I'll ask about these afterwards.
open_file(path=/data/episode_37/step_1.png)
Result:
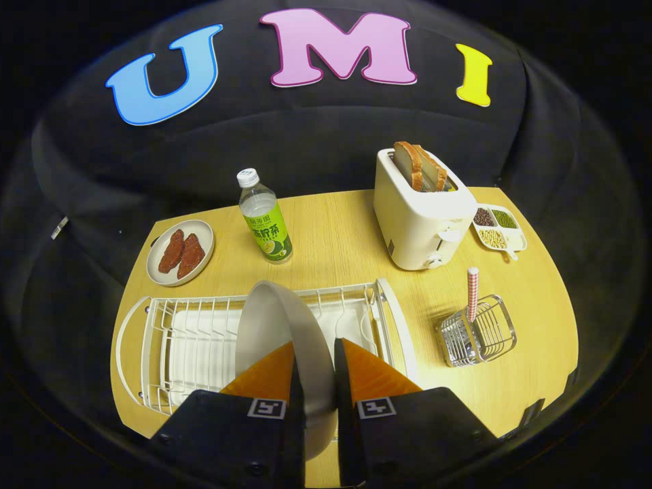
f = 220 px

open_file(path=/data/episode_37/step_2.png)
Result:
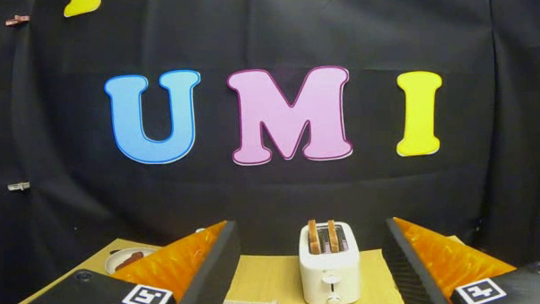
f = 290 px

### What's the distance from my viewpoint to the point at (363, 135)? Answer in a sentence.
In this image, the depth of the point at (363, 135) is roughly 32.9 inches.

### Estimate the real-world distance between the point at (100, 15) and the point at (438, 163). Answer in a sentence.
Measured point to point, the point at (100, 15) and the point at (438, 163) are 50.6 inches apart.

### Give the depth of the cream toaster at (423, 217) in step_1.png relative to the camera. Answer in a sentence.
The z-distance from the camera to the cream toaster at (423, 217) in step_1.png is 11.1 inches.

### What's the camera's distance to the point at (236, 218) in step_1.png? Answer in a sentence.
Along the camera's viewing axis, the point at (236, 218) in step_1.png is 21.1 inches out.

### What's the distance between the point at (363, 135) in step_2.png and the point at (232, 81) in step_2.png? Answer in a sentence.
The real-world distance between the point at (363, 135) in step_2.png and the point at (232, 81) in step_2.png is approximately 16.7 inches.

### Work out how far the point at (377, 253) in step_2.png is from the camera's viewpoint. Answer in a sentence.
Relative to the camera, the point at (377, 253) in step_2.png sits at a depth of 30.7 inches.

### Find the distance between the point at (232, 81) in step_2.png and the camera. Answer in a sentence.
The camera is separated from the point at (232, 81) in step_2.png by 32.0 inches.

